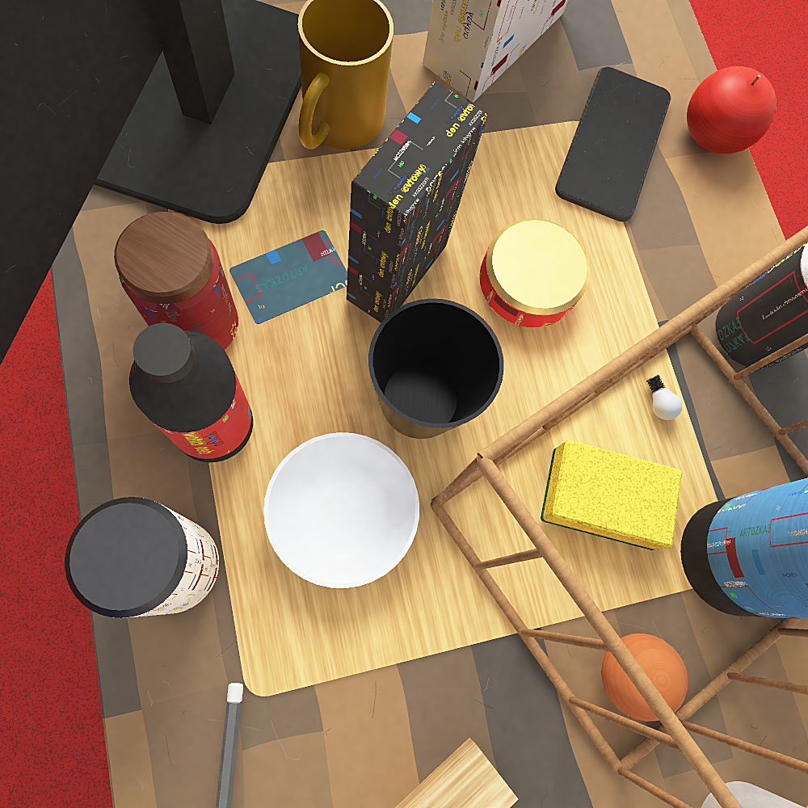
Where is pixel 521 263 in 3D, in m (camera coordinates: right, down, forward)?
(0.093, -0.111, 0.554)

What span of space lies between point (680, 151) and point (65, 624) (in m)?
1.257

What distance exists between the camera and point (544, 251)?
22.02 inches

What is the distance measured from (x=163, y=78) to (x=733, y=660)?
65.5cm

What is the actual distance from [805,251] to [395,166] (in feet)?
0.967

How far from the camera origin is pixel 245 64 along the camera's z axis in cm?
60.9

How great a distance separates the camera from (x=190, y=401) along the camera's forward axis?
0.403 metres

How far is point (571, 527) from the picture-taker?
20.76 inches

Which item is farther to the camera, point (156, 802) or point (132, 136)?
point (132, 136)

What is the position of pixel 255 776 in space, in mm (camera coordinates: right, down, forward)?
(-100, 251, 471)

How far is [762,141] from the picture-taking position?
172.8cm

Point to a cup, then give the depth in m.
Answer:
(434,367), 0.557 m

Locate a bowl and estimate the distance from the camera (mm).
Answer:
[341,510], 519 mm

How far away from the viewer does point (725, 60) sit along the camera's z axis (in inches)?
70.31

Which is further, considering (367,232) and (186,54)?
(186,54)

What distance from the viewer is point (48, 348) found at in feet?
4.646

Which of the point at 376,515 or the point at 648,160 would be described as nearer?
the point at 376,515

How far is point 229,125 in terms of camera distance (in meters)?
0.591

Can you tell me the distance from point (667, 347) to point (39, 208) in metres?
0.474
